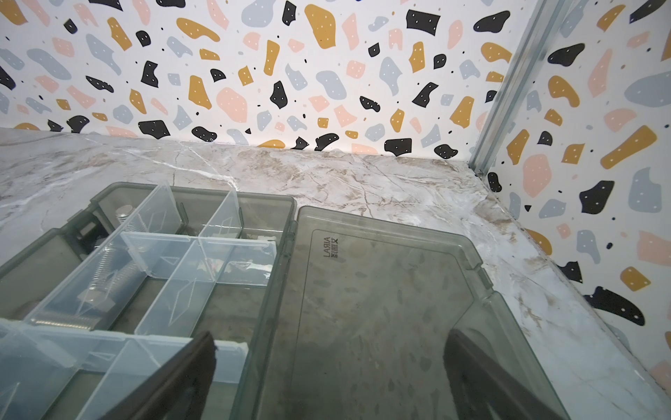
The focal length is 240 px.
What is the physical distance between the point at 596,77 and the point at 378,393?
0.428 meters

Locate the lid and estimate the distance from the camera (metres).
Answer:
[381,290], 0.229 metres

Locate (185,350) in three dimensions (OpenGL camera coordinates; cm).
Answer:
(-5.0, -4.5, -8.0)

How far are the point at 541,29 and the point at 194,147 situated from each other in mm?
597

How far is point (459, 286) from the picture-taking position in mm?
236

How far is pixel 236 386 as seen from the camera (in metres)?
0.164

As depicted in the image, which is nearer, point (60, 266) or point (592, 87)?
point (60, 266)

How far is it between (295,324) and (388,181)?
10.17 inches

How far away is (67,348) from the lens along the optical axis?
5.66 inches

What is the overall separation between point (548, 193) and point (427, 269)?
25.8 centimetres

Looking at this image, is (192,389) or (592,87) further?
(592,87)

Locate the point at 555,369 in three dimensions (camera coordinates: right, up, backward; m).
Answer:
(0.177, -0.118, -0.185)

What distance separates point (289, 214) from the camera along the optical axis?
23.1 centimetres

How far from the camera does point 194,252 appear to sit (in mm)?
185

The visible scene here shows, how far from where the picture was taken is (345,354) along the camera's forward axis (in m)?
0.184

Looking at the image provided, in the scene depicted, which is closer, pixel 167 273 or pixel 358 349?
pixel 358 349

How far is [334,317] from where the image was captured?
20.5cm

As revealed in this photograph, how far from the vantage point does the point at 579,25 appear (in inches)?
12.54
